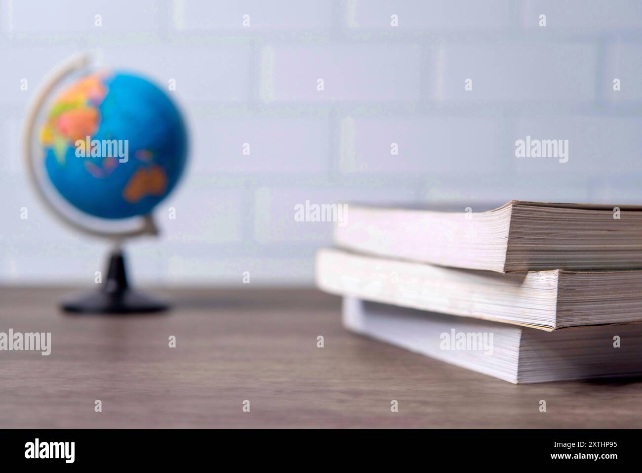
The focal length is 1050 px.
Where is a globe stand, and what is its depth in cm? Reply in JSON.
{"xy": [114, 295], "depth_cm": 85.8}
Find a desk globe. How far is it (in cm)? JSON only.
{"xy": [105, 164], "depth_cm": 81.5}
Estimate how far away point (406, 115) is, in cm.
108.2
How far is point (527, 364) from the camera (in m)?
0.624
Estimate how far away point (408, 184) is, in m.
1.093
